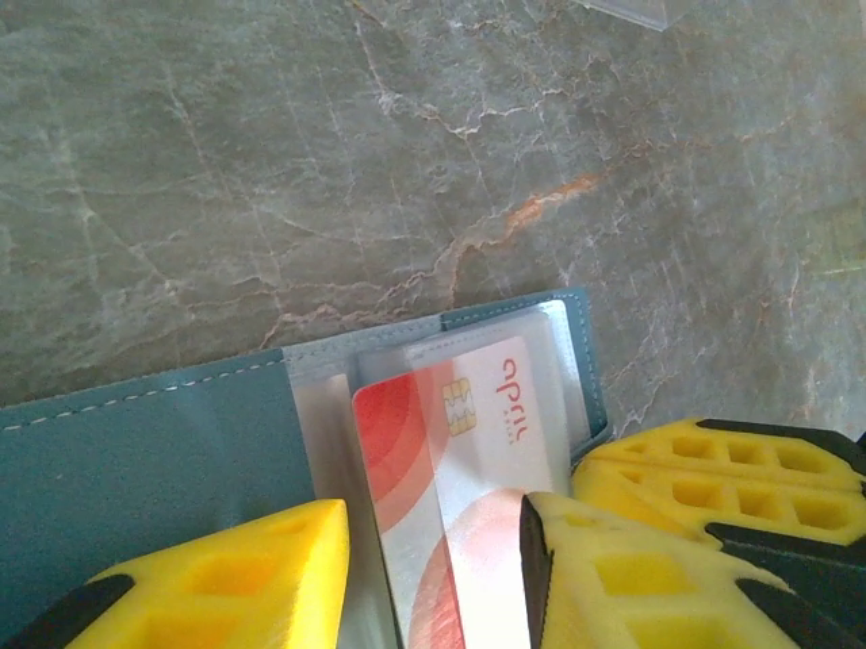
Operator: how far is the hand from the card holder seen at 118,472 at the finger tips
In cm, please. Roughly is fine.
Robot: That's about 5 cm.
